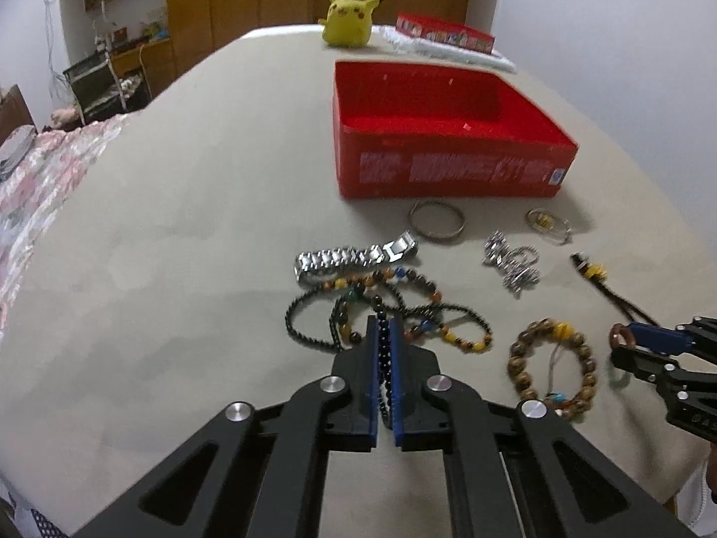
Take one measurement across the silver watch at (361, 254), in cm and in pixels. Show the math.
Actual span ~ 9.2 cm
Edges: (294, 269), (417, 242)
Span in pixels = sqrt((417 - 294)**2 + (269 - 242)**2) = 126 px
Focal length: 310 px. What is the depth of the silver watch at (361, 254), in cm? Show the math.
Distance from the camera = focal length * actual span / span in pixels = 310 * 9.2 / 126 = 22.6 cm
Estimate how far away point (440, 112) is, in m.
0.416
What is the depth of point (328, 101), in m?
0.415
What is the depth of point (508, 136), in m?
0.394
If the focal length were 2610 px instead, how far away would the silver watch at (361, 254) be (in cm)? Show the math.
Distance from the camera = focal length * actual span / span in pixels = 2610 * 9.2 / 126 = 190.6 cm
